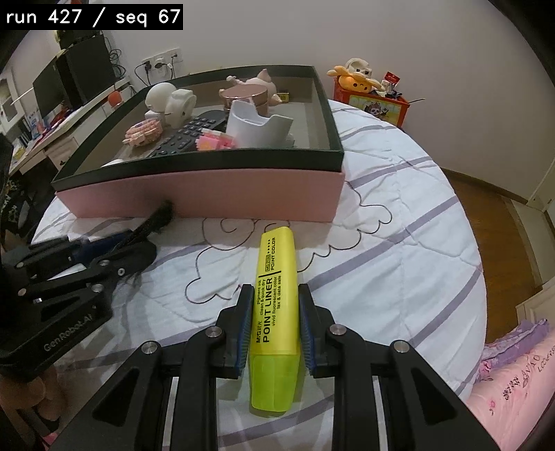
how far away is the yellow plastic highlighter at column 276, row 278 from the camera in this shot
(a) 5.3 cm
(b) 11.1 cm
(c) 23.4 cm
b
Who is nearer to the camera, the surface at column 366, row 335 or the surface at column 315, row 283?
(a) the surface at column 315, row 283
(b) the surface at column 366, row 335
b
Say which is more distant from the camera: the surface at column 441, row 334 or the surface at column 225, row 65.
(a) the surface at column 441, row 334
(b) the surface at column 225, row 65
b
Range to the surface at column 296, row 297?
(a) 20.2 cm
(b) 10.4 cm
b
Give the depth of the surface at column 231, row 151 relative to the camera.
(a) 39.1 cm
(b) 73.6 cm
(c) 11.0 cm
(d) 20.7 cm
c
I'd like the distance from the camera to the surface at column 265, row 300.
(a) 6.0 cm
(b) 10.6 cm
b
